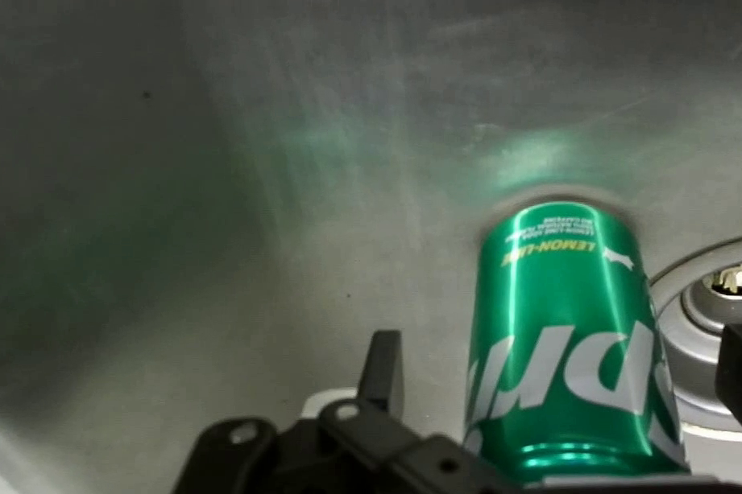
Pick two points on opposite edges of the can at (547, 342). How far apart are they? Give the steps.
Real span ≈ 5.4 cm
Opposite edges: (469, 347), (661, 335)
Span in pixels = √((661 - 469)² + (347 - 335)²) = 192 px
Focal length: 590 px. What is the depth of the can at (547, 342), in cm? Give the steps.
Distance = focal length × real span / span in pixels = 590 × 5.4 / 192 = 16.6 cm
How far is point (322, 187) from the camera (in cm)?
19.4
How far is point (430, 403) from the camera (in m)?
0.273
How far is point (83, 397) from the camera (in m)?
0.118
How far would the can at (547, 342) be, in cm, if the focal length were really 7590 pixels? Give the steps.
Distance = focal length × real span / span in pixels = 7590 × 5.4 / 192 = 213.5 cm
